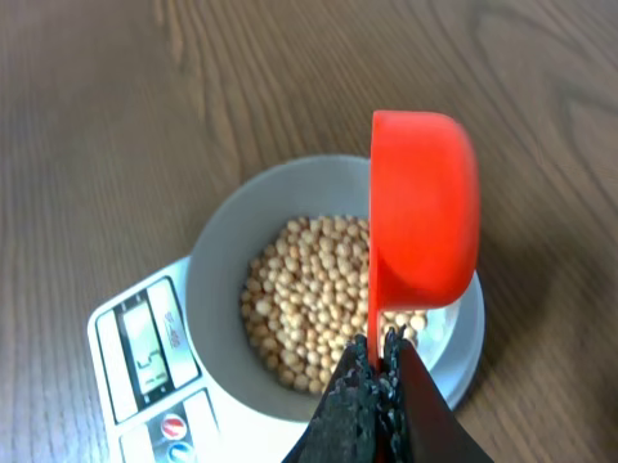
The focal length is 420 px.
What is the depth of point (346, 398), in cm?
7.4
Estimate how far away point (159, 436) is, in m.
0.219
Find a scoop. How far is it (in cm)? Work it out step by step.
Position in the image: (424, 210)
Edges: (371, 239), (478, 241)
Size in the image = √((478 - 371)² + (241 - 239)²) = 107 px
Actual size ≈ 2.6 cm
Depth = focal length · actual size / size in the image = 420 · 2.6 / 107 = 10.2 cm
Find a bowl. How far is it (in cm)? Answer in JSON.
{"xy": [312, 187], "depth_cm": 21.1}
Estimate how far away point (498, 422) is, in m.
0.220
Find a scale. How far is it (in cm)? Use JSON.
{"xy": [178, 422], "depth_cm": 22.0}
